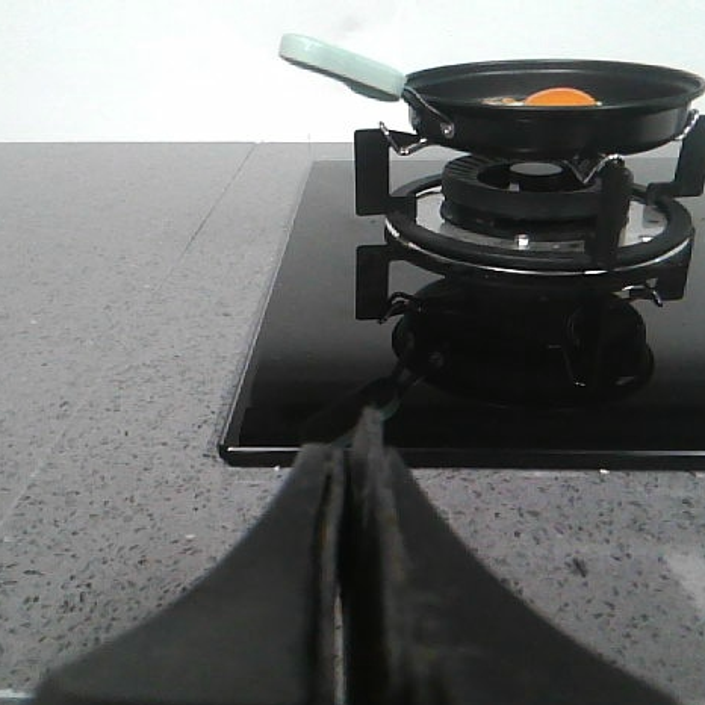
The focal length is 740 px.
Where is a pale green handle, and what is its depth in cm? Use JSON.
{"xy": [342, 64], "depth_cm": 33.7}
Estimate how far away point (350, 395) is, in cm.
28.2
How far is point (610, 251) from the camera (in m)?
0.382
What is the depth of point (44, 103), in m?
0.699
